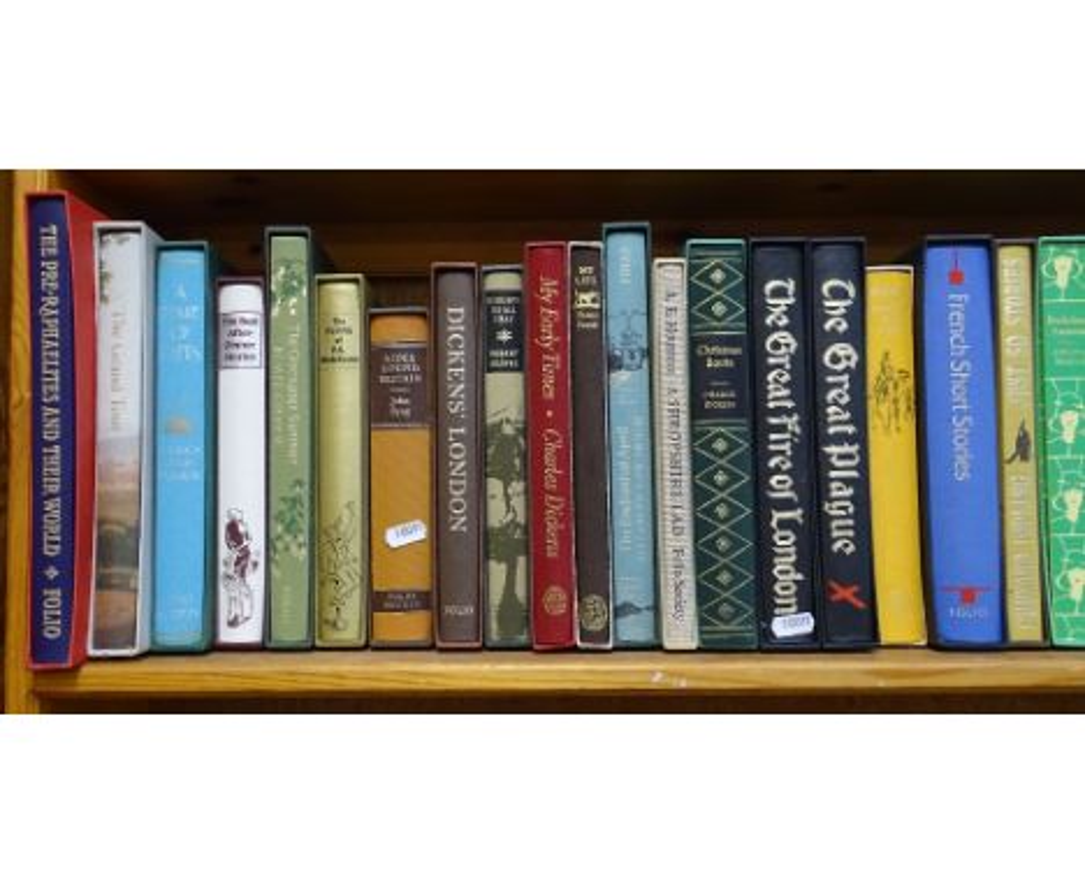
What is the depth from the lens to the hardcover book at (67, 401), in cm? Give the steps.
Edge pixels: (61, 192), (61, 669)
True size across the line of sight ≈ 35.2 cm
Size in pixels = 669 - 192 = 477 px
Focal length ≈ 950 px
Distance from the camera = focal length * true size / size in pixels = 950 * 35.2 / 477 = 70.1 cm
